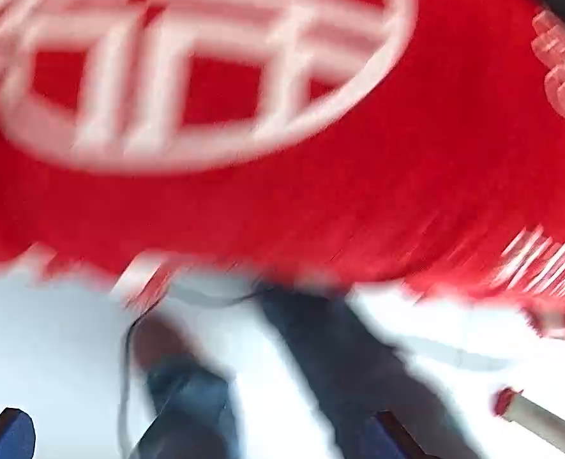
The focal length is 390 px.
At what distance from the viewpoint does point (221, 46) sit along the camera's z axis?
0.195 metres

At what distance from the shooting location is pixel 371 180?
232 mm

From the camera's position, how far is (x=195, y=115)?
198 millimetres

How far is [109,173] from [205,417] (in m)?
0.358

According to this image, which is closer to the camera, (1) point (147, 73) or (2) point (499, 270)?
(1) point (147, 73)

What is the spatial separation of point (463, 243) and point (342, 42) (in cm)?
15.4

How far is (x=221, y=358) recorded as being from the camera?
66.6 centimetres

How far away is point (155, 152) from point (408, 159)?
5.81 inches

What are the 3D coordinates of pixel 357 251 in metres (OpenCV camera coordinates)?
(0.050, 0.013, 0.258)

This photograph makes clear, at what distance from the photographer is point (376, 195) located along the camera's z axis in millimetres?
237

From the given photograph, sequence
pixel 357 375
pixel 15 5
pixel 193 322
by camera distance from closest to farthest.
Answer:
pixel 15 5 < pixel 357 375 < pixel 193 322

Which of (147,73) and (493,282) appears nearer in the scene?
(147,73)

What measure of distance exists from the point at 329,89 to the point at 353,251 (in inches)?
4.08

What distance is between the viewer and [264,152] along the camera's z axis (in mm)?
211

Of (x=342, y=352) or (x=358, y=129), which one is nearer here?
(x=358, y=129)

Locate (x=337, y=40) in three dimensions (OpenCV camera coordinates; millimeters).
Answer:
(36, -109, 209)

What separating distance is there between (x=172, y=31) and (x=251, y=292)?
541 mm

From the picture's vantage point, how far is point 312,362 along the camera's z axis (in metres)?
0.504

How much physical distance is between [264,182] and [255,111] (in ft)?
0.130

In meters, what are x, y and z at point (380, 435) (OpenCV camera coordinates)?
(0.031, 0.058, 0.102)

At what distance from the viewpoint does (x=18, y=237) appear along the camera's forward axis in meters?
0.220

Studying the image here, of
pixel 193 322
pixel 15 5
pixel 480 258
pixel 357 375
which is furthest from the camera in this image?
pixel 193 322

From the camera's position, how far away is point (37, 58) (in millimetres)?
176
